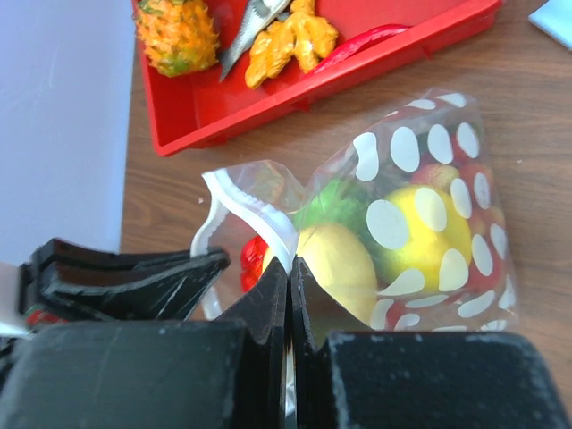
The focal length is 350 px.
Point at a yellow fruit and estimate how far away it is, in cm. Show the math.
Location: (175, 31)
Opposite edges: (138, 38), (217, 38)
Size in the image = 217 - 138 = 79 px
Actual size ≈ 10.0 cm
Distance = focal length · actual size / size in the image = 350 · 10.0 / 79 = 44.3 cm
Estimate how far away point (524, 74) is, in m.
0.311
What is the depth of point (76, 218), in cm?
65.4
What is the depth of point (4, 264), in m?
0.210
